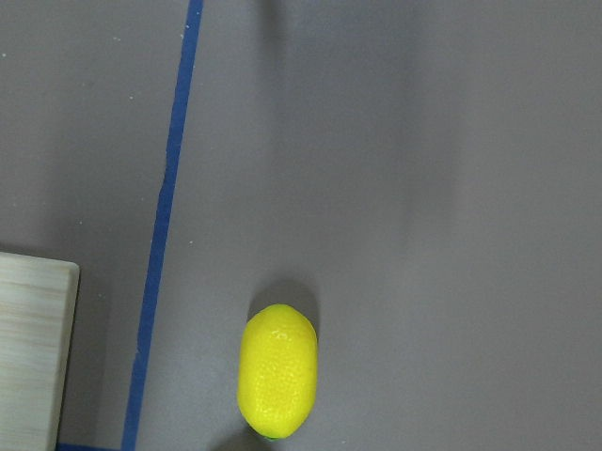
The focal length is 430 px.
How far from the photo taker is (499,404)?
32.0cm

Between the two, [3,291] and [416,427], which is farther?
[416,427]

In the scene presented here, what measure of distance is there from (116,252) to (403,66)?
24.3cm

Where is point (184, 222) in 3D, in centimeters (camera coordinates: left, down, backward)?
(8.3, -0.1, -30.7)

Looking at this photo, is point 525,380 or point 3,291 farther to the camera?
point 525,380

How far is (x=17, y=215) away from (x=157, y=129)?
114 mm

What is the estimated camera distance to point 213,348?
1.013 feet

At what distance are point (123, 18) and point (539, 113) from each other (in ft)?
0.998

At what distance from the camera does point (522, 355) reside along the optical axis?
320mm

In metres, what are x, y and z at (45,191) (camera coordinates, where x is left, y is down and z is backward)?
(0.178, -0.023, -0.302)

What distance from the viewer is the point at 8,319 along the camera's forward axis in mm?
289

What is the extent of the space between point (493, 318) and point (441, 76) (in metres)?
0.180

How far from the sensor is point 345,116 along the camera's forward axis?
0.311m

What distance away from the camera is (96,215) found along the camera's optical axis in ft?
0.996

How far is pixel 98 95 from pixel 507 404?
14.51 inches

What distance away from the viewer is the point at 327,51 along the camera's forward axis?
0.309 metres

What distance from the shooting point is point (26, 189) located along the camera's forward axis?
301 mm

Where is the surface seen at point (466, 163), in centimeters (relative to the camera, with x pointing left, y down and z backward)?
(-11.9, -4.4, -31.5)

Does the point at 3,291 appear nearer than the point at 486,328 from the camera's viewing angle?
Yes

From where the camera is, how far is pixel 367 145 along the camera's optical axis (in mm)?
312

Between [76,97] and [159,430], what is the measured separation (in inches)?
9.50
